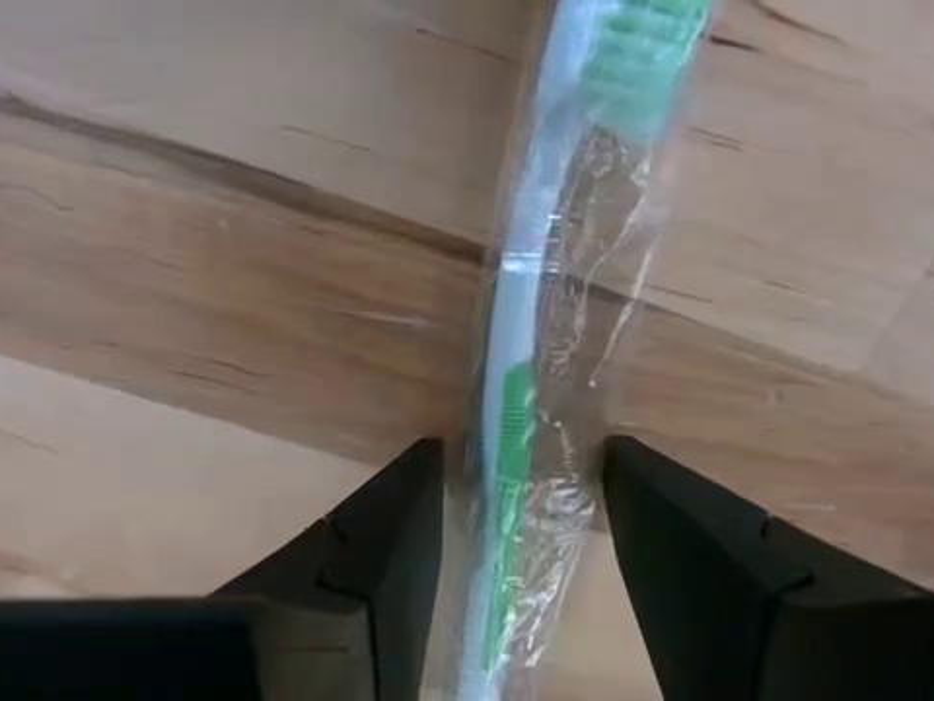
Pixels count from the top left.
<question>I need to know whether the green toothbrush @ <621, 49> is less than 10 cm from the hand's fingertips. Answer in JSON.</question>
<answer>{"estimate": true}</answer>
